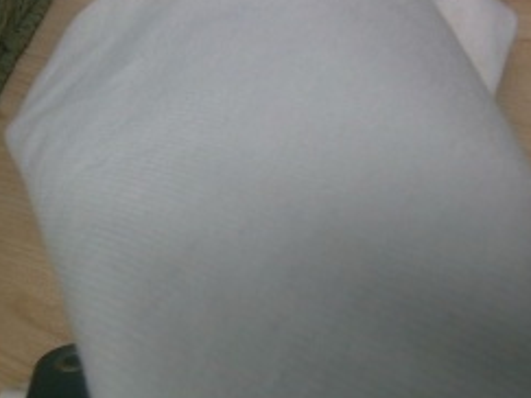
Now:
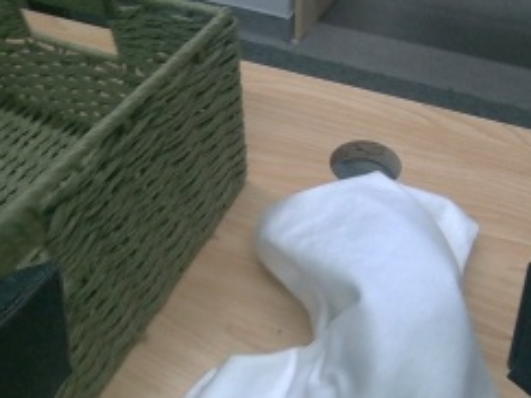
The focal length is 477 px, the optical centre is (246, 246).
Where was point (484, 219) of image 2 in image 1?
[523, 4]
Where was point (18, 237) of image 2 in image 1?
out of view
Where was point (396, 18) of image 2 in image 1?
out of view
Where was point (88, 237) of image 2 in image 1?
out of view
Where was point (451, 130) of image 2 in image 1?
out of view
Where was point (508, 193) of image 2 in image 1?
out of view
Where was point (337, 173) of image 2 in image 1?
out of view
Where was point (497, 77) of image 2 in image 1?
out of view
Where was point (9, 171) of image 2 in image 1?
out of view
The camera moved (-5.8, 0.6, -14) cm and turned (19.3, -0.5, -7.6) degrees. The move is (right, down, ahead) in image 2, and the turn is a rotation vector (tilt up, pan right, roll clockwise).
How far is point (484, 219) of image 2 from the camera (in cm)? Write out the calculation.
Same point in image 1: (523, 4)
Lens distortion: small
Without the rotation = (523, 4) rotated by (-19.3, 0.5, 7.6) degrees = (520, 216)
Disparity in x = 520 - 484 = 36 px
Pixels from centre = 520 - 246 = 274 px
Depth = (focal length · move right - pixels from centre · move ahead) / disparity = (477 · (-5.8) - 274 · (-14)) / 36 = (-2766.6 - (-3836)) / 36 = 1069.4 / 36 = 29.7 cm
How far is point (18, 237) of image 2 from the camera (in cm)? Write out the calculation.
Same point in image 1: out of view, so can't triangulate
Depth ≈ 16.4 cm
